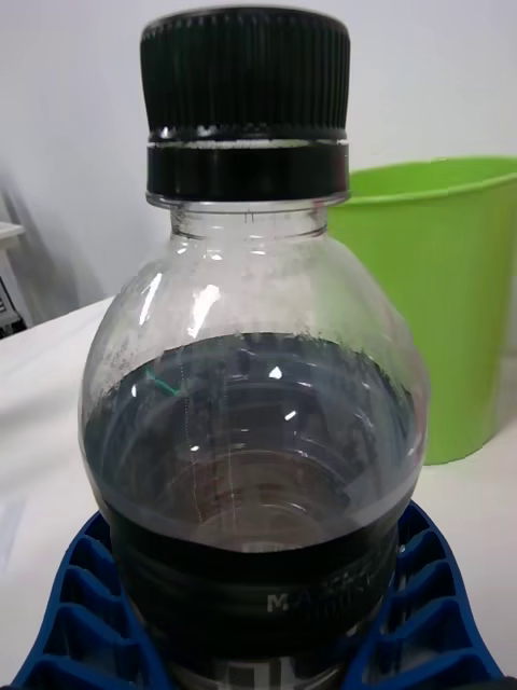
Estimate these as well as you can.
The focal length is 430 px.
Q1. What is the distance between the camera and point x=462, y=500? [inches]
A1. approximately 12.4 in

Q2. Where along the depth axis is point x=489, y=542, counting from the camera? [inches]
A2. approximately 11.1 in

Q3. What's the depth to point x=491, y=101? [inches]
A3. approximately 14.8 in

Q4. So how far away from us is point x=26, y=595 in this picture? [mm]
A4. approximately 309 mm

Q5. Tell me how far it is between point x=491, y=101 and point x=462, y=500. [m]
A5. approximately 0.347 m

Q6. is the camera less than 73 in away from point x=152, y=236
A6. yes

